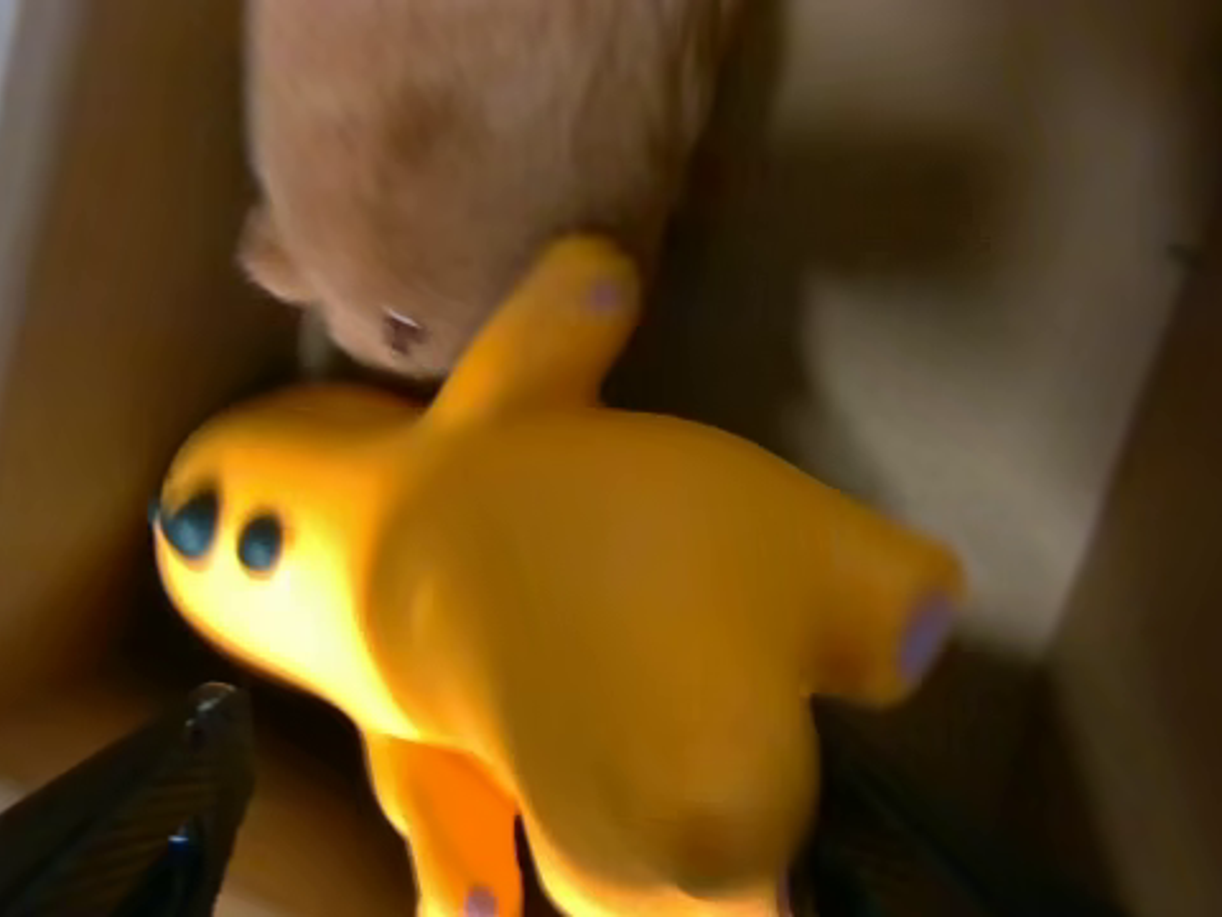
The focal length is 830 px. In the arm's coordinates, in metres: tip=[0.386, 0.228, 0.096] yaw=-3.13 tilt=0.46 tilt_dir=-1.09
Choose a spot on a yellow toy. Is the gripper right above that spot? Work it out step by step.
Yellow toy: at (523, 564)
Going straight down, the gripper lands at: (504, 758)
Offset right in the picture: about 0.002 m
Offset up in the picture: about 0.022 m
Picture right, in the arm's axes = (cos(yaw), sin(yaw)) = (cos(-3.13), sin(-3.13)) = (-1.000, -0.012)
Picture up, in the arm's axes = (-sin(yaw), cos(yaw)) = (0.012, -1.000)
Move = offset right * picture right + offset up * picture up = 0.002 * (-1.000, -0.012) + 0.022 * (0.012, -1.000) = (-0.002, -0.022) m
Goal = tip + move = (0.386, 0.228) + (-0.002, -0.022) = (0.384, 0.206) m
Length of the move = sqrt((-0.002)^2 + (-0.022)^2) = 0.022 m
Lined up (within 0.02 m)? 0.022 >= 0.02, so no
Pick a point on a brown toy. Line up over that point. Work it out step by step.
Brown toy: at (477, 126)
Going straight down, the gripper lands at: (504, 758)
Offset right in the picture: about -0.010 m
Offset up in the picture: about 0.082 m
Picture right, in the arm's axes = (cos(yaw), sin(yaw)) = (cos(-3.13), sin(-3.13)) = (-1.000, -0.012)
Picture up, in the arm's axes = (-sin(yaw), cos(yaw)) = (0.012, -1.000)
Move = offset right * picture right + offset up * picture up = -0.010 * (-1.000, -0.012) + 0.082 * (0.012, -1.000) = (0.011, -0.082) m
Goal = tip + move = (0.386, 0.228) + (0.011, -0.082) = (0.397, 0.146) m
Length of the move = sqrt(0.011^2 + (-0.082)^2) = 0.083 m
Already lined up (within 0.02 m)? 0.083 >= 0.02, so no
